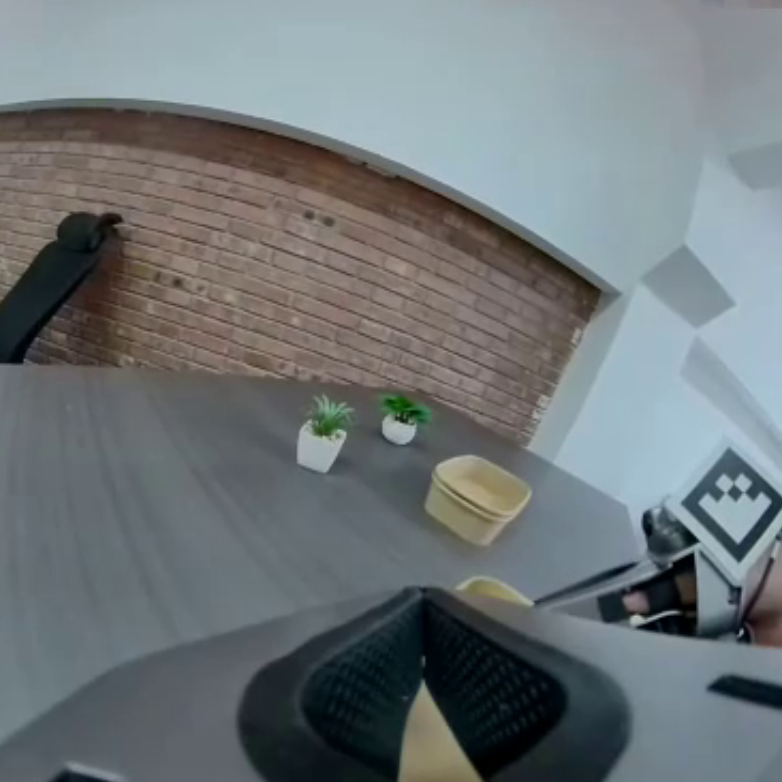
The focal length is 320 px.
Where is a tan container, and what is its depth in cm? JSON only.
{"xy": [483, 486], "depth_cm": 51.7}
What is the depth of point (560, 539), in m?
0.480
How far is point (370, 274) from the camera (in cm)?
105.0
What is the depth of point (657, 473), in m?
1.500
